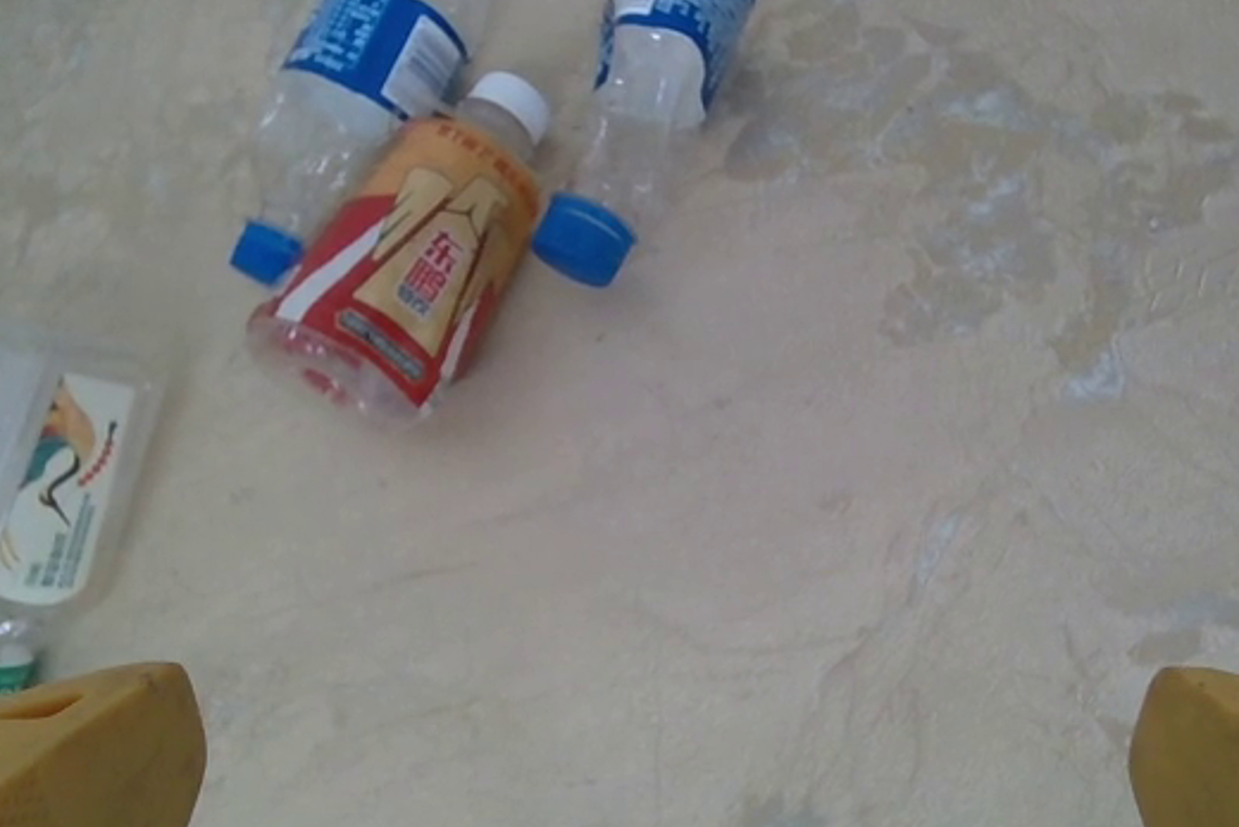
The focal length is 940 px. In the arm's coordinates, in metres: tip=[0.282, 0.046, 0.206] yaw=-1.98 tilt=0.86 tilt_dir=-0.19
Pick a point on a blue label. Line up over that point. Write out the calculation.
Blue label: at (375, 39)
Spot straight below the gripper: (835, 722)
Error right in the picture ≈ -0.141 m
Error up in the picture ≈ 0.222 m
Picture right, in the arm's axes = (cos(yaw), sin(yaw)) = (cos(-1.98), sin(-1.98)) = (-0.398, -0.917)
Picture up, in the arm's axes = (-sin(yaw), cos(yaw)) = (0.917, -0.398)
Move = error right × picture right + error up × picture up = -0.141 × (-0.398, -0.917) + 0.222 × (0.917, -0.398) = (0.260, 0.041) m
Target = tip + move = (0.282, 0.046) + (0.260, 0.041) = (0.542, 0.087) m
Distance to move = √(0.260² + 0.041²) = 0.263 m
Lined up before the move (within 0.02 m)? 0.263 ≥ 0.02, so no
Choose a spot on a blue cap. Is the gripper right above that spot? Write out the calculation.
Blue cap: at (582, 237)
Spot straight below the gripper: (835, 722)
Error right in the picture ≈ -0.068 m
Error up in the picture ≈ 0.144 m
Picture right, in the arm's axes = (cos(yaw), sin(yaw)) = (cos(-1.98), sin(-1.98)) = (-0.398, -0.917)
Picture up, in the arm's axes = (-sin(yaw), cos(yaw)) = (0.917, -0.398)
Move = error right × picture right + error up × picture up = -0.068 × (-0.398, -0.917) + 0.144 × (0.917, -0.398) = (0.159, 0.005) m
Target = tip + move = (0.282, 0.046) + (0.159, 0.005) = (0.441, 0.051) m
Distance to move = √(0.159² + 0.005²) = 0.159 m
Lined up (within 0.02 m)? 0.159 ≥ 0.02, so no
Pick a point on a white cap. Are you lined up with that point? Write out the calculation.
White cap: at (499, 86)
Spot straight below the gripper: (835, 722)
Error right in the picture ≈ -0.103 m
Error up in the picture ≈ 0.213 m
Picture right, in the arm's axes = (cos(yaw), sin(yaw)) = (cos(-1.98), sin(-1.98)) = (-0.398, -0.917)
Picture up, in the arm's axes = (-sin(yaw), cos(yaw)) = (0.917, -0.398)
Move = error right × picture right + error up × picture up = -0.103 × (-0.398, -0.917) + 0.213 × (0.917, -0.398) = (0.236, 0.010) m
Target = tip + move = (0.282, 0.046) + (0.236, 0.010) = (0.518, 0.056) m
Distance to move = √(0.236² + 0.010²) = 0.236 m
Lined up (within 0.02 m)? 0.236 ≥ 0.02, so no
